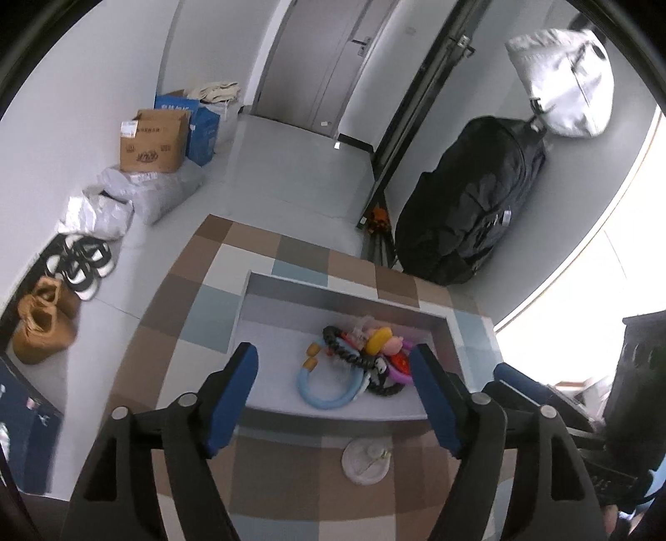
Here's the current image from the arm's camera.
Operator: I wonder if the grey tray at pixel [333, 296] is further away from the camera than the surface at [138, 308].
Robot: No
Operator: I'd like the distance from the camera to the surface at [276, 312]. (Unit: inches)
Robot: 8.1 inches
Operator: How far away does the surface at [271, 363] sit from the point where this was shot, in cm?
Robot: 19.7 centimetres
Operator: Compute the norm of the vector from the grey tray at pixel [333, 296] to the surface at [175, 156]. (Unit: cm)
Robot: 94.9 centimetres
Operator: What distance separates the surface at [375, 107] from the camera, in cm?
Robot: 187.4 centimetres
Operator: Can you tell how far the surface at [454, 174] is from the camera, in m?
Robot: 0.464 metres
